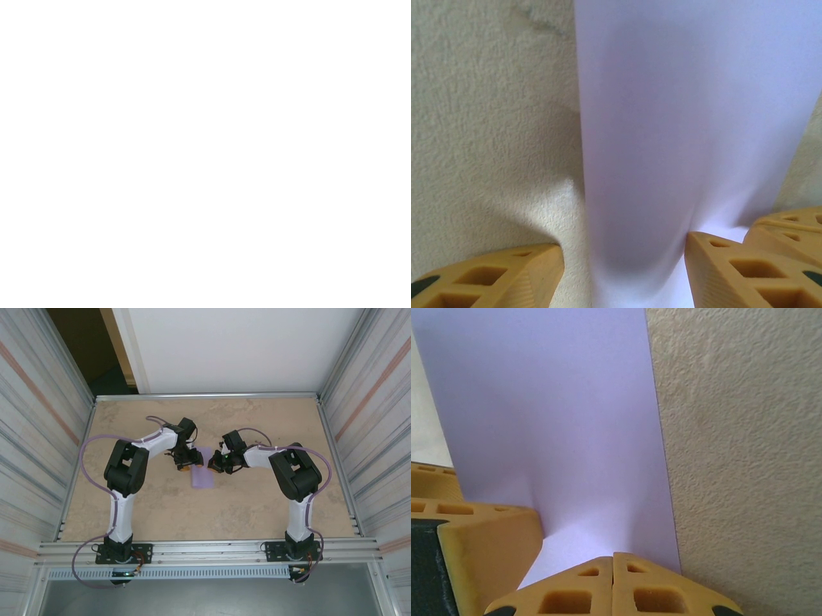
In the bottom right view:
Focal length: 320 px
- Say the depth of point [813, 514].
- About 0.057 m.
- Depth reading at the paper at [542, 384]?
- About 0.092 m.
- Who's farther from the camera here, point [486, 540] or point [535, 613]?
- Point [486, 540].
